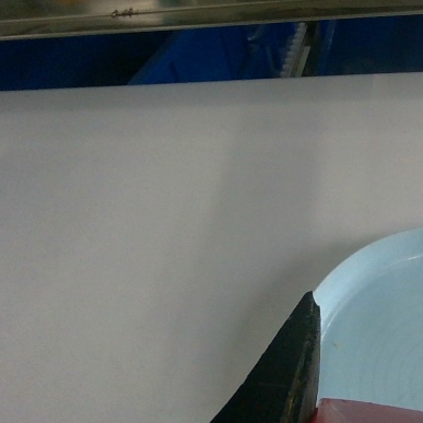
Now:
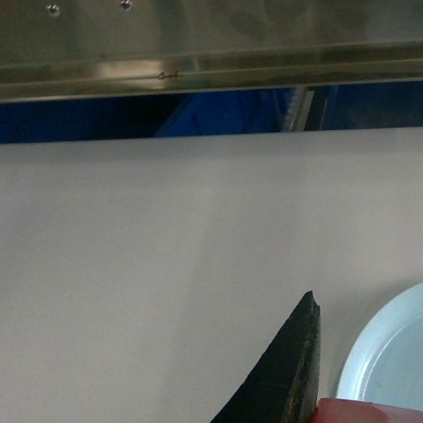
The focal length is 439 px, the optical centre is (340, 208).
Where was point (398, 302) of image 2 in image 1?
[359, 257]
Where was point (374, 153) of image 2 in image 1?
[349, 100]
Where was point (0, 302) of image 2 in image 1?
out of view
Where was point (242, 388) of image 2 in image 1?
on the gripper
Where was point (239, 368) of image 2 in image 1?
[189, 325]
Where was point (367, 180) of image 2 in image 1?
[339, 129]
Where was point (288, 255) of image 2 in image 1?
[248, 207]
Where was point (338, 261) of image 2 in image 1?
[301, 214]
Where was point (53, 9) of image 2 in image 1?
out of view
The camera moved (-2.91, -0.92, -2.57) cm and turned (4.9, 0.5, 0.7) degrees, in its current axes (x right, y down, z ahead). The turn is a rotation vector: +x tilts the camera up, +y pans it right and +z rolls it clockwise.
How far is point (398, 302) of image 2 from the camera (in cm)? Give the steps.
Match in image 1: (359, 257)
Lens distortion: small
Without the rotation = (359, 257) rotated by (-4.9, -0.5, -0.7) degrees = (356, 295)
Disparity in x = 356 - 398 = -42 px
Pixels from centre = 356 - 340 = 16 px
Depth = (focal length · move right - pixels from centre · move ahead) / disparity = (439 · (-2.91) - 16 · (-2.57)) / (-42) = (-1277.49 - (-41.12)) / (-42) = -1236.37 / (-42) = 29.4 cm
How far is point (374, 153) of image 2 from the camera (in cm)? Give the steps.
Match in image 1: (349, 100)
Lens distortion: small
Without the rotation = (349, 100) rotated by (-4.9, -0.5, -0.7) degrees = (344, 139)
Disparity in x = 344 - 374 = -30 px
Pixels from centre = 344 - 340 = 4 px
Depth = (focal length · move right - pixels from centre · move ahead) / disparity = (439 · (-2.91) - 4 · (-2.57)) / (-30) = (-1277.49 - (-10.28)) / (-30) = -1267.21 / (-30) = 42.2 cm
